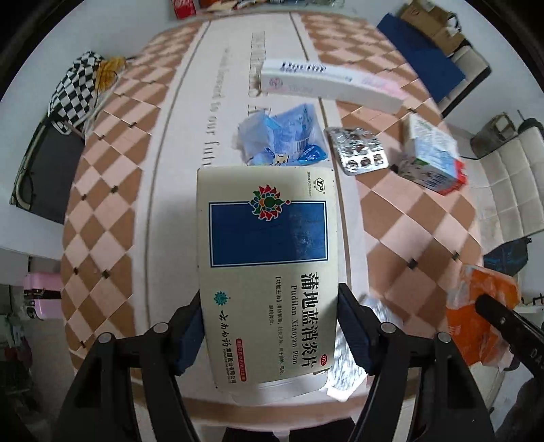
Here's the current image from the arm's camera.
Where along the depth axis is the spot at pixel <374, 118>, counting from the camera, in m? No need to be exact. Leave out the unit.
0.24
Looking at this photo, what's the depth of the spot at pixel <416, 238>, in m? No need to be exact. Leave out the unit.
0.20
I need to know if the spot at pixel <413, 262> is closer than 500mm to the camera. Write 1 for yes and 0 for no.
1
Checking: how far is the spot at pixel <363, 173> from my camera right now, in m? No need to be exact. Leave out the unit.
0.22
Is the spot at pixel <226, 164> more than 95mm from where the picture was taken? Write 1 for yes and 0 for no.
1
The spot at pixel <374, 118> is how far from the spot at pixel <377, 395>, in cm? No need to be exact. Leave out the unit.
31
